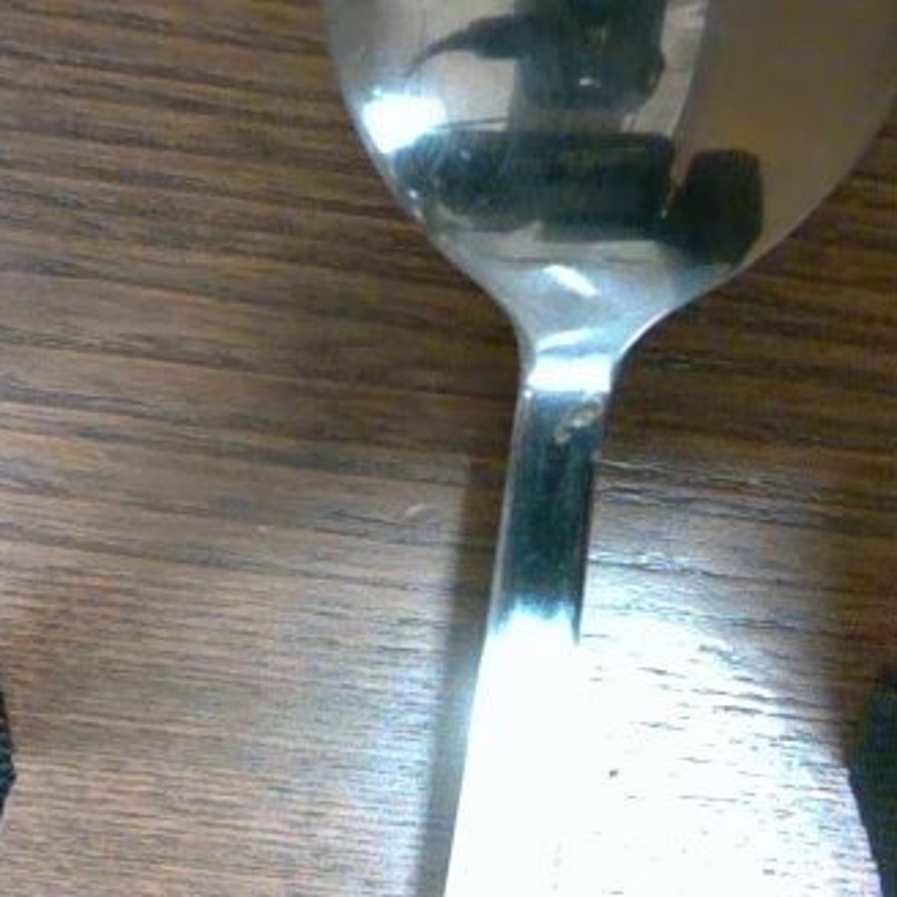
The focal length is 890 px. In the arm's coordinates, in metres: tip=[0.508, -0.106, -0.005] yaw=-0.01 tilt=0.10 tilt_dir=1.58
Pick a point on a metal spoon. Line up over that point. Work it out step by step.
Metal spoon: pixel (624, 67)
Spot straight below the gripper: (417, 711)
Error right in the image ≈ 0.014 m
Error up in the image ≈ 0.066 m
Image right, in the arm's axes = (cos(yaw), sin(yaw)) = (cos(-0.01), sin(-0.01)) = (1.000, -0.010)
Image up, in the arm's axes = (-sin(yaw), cos(yaw)) = (0.010, 1.000)
Move = error right · image right + error up · image up = 0.014 · (1.000, -0.010) + 0.066 · (0.010, 1.000) = (0.015, 0.066) m
New position = tip + move = (0.508, -0.106) + (0.015, 0.066) = (0.523, -0.040) m
Distance to move = √(0.015² + 0.066²) = 0.068 m
Lined up before moving (within 0.02 m)? 0.068 ≥ 0.02, so no
